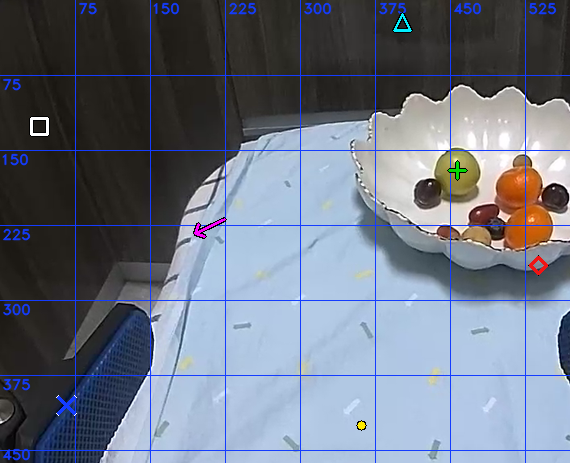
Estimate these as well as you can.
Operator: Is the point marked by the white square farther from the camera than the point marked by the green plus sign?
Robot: Yes
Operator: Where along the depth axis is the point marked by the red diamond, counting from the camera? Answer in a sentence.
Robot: The depth at the point marked by the red diamond is 36.7 cm.
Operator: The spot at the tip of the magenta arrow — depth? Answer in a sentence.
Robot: From the viewpoint of this photo, the spot at the tip of the magenta arrow is 52.3 cm away.
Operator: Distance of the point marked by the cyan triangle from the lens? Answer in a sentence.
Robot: The point marked by the cyan triangle is at a depth of 69.2 cm.
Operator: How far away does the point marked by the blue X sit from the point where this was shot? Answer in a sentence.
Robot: Looking through the camera, the point marked by the blue X is about 7.9 cm away.
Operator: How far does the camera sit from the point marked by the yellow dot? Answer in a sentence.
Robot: The camera's distance to the point marked by the yellow dot comes out to 32.4 cm.
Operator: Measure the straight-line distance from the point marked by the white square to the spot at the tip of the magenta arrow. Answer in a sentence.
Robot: The actual distance between the point marked by the white square and the spot at the tip of the magenta arrow is close to 53.6 cm.
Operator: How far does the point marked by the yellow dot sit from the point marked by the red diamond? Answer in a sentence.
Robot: distance from the point marked by the red diamond to the point marked by the yellow dot is roughly 19.2 cm
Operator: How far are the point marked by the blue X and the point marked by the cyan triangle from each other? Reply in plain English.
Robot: Straight-line distance, the point marked by the blue X to the point marked by the cyan triangle: 73.7 cm.
